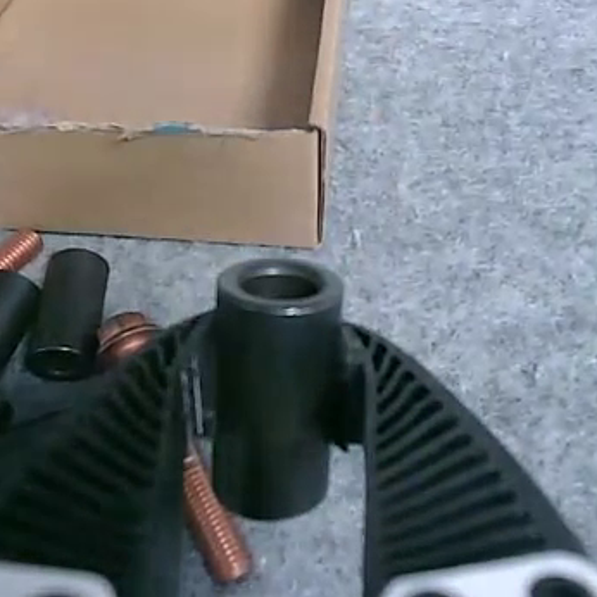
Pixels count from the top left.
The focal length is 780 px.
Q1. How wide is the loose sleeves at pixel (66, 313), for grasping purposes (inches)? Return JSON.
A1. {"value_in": 0.7}

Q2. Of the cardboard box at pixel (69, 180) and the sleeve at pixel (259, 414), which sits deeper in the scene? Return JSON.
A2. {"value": "cardboard box"}

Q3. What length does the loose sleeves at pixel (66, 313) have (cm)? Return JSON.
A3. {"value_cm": 3.7}

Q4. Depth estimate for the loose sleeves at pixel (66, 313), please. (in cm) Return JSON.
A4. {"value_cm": 21.3}

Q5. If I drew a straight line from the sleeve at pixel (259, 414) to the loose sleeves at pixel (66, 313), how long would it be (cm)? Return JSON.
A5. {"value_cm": 11.2}

